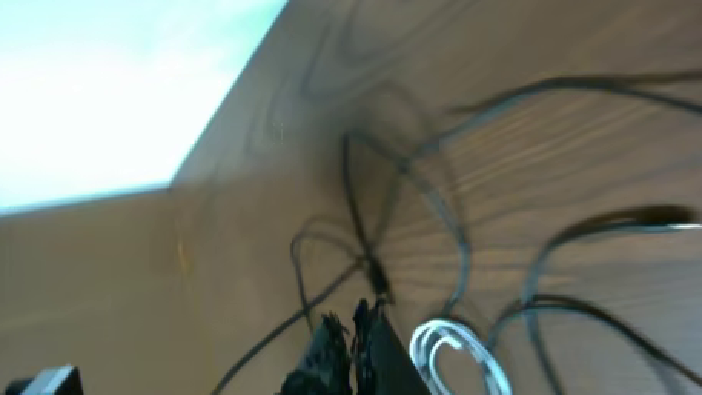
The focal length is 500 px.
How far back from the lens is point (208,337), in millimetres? It's 1094 mm away.
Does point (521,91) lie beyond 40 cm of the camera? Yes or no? no
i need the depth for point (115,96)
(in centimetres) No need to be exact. Roughly 67 cm from the viewpoint.
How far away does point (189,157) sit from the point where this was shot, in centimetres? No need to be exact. Close to 98 cm.
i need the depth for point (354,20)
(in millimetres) 458 mm or so.
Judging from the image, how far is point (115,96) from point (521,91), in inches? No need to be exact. Roughly 22 in in a straight line.
